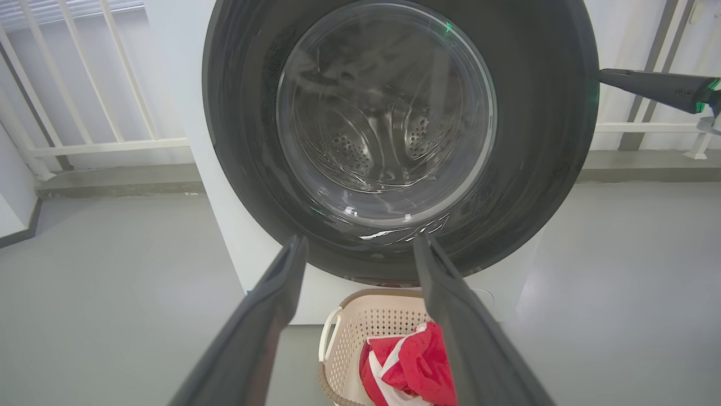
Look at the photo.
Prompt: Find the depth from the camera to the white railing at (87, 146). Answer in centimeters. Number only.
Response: 122.0

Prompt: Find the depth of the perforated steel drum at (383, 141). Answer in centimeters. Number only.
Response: 46.1

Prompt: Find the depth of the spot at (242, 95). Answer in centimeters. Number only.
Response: 36.4

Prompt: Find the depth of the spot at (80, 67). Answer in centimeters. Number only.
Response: 107.2

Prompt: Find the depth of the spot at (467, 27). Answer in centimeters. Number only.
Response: 32.4

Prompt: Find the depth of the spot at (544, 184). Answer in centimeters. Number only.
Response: 36.1

